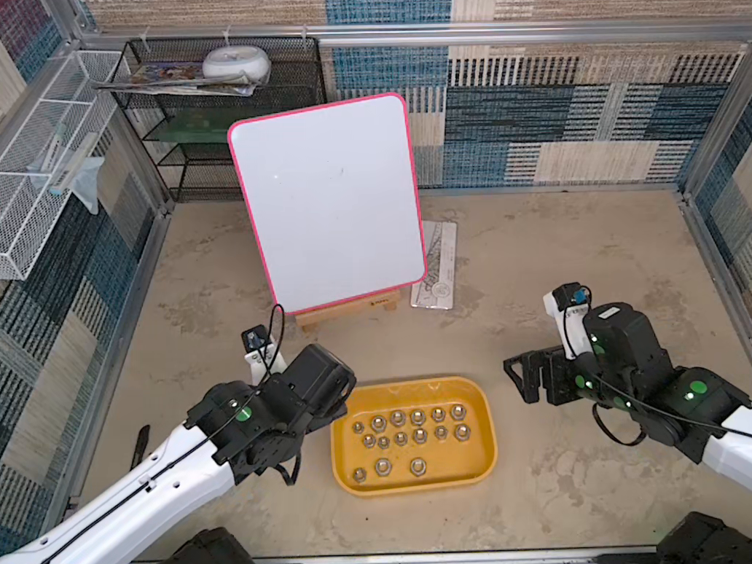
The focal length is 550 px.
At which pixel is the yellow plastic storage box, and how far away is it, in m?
(419, 434), 0.878 m
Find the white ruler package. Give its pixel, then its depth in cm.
(435, 290), 105.5 cm
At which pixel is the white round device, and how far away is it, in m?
(245, 63), 0.901 m
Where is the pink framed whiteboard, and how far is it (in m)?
(337, 198), 0.893 m
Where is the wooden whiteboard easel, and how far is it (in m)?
(397, 301), 1.016 m
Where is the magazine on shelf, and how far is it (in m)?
(153, 79), 0.925 m
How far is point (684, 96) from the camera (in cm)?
109.0
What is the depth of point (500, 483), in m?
0.840
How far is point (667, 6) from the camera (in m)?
0.947
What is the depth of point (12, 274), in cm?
65.6
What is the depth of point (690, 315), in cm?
102.7
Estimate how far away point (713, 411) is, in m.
0.541
